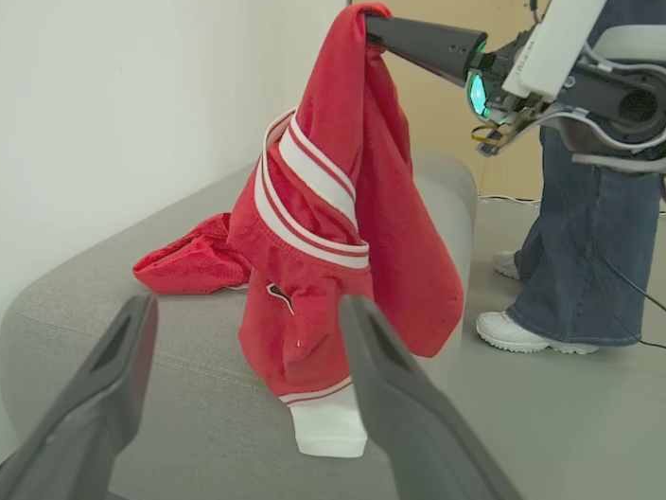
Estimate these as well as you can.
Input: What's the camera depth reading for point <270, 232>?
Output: 32.0 centimetres
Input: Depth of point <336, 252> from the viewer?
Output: 31.6 centimetres
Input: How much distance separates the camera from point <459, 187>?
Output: 102.4 centimetres
